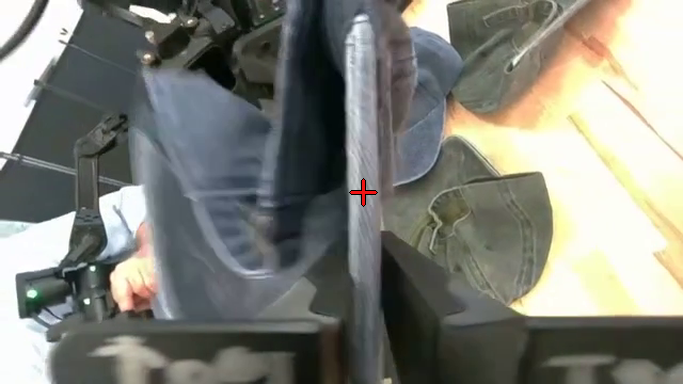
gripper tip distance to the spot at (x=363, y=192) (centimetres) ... 3.7
